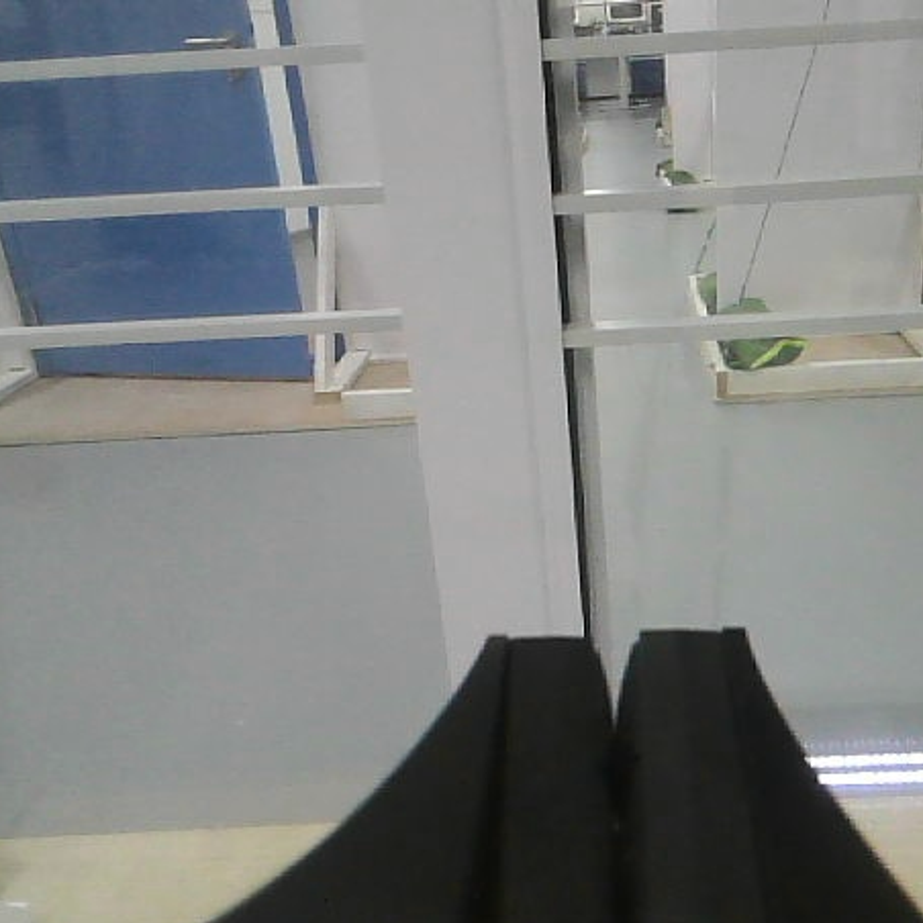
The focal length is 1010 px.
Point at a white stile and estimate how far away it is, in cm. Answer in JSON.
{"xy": [482, 348], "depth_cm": 51.1}
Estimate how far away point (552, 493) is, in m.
0.538
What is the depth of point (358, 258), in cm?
50.4
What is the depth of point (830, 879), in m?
0.075
